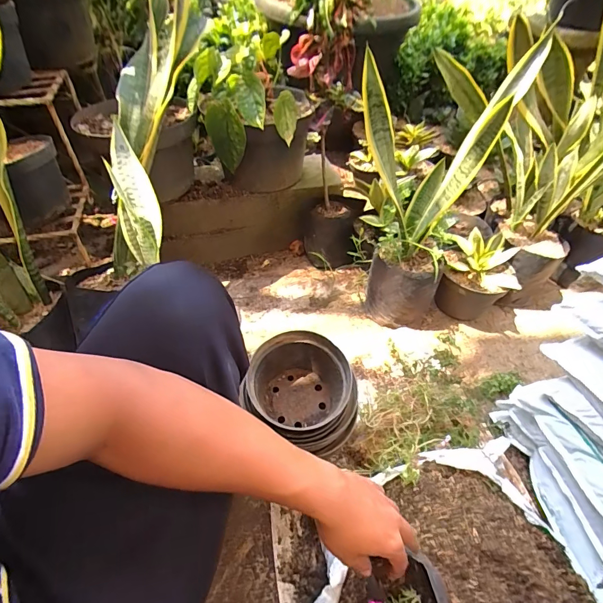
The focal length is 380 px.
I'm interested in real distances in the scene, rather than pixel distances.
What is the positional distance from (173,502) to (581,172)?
41.39 inches

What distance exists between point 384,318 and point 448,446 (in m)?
0.318

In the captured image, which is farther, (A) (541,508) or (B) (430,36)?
(B) (430,36)

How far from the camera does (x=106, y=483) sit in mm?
354

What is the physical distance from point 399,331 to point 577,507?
446 millimetres

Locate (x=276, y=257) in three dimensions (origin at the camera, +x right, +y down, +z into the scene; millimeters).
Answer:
(-72, -128, 1115)

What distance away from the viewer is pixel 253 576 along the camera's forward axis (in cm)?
61.8

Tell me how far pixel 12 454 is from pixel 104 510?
16.5cm

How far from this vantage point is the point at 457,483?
600mm

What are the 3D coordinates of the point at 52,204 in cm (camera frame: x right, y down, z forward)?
(-45.9, -17.9, 70.2)

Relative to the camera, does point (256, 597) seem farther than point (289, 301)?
No

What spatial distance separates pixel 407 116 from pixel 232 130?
874 mm

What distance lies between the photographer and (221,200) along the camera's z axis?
0.978 metres

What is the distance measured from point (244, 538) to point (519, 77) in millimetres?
934

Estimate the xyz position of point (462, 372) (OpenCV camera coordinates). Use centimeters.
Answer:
(34.2, 15.0, 80.9)

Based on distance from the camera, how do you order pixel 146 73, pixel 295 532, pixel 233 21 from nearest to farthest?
1. pixel 295 532
2. pixel 146 73
3. pixel 233 21

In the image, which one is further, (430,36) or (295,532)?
(430,36)

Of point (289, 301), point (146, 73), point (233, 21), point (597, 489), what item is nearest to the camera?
point (597, 489)

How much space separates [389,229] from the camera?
3.138ft

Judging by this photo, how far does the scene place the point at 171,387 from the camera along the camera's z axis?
1.009 feet

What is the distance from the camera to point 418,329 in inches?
36.98

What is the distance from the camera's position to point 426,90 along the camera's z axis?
1392 millimetres

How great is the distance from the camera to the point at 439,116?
1.421 m
